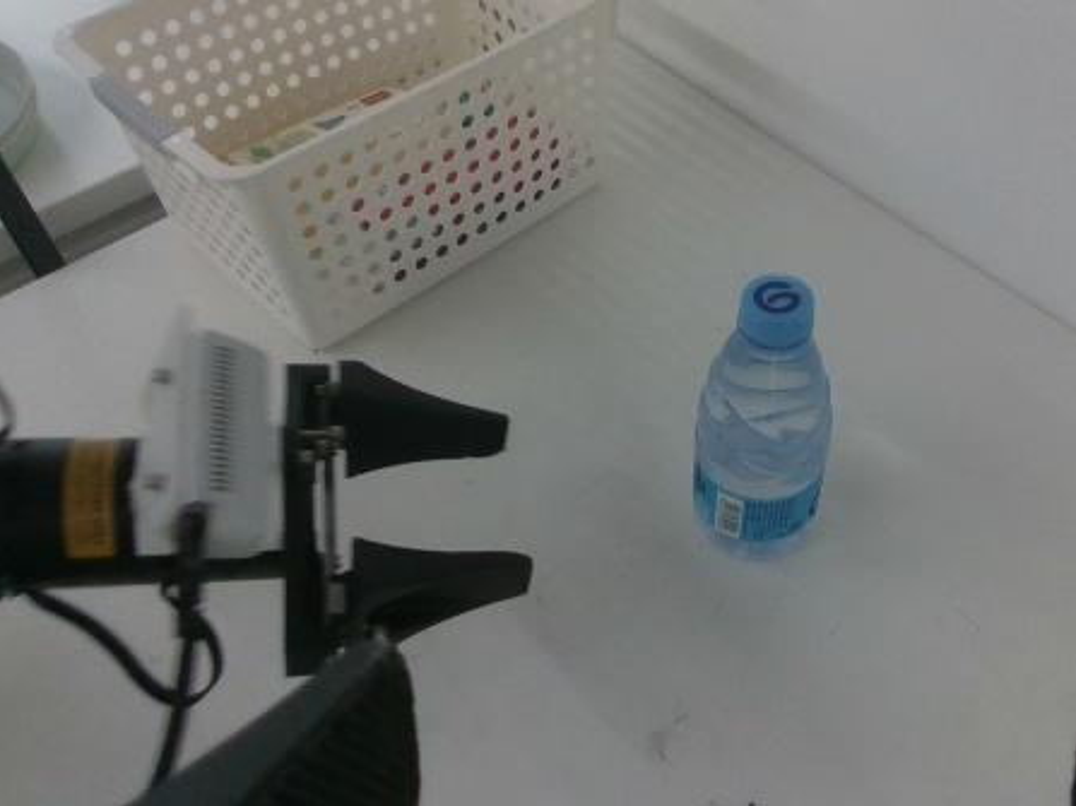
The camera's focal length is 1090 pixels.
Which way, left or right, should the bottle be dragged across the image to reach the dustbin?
Left.
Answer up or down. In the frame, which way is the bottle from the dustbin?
Down.
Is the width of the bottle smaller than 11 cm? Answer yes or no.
Yes.
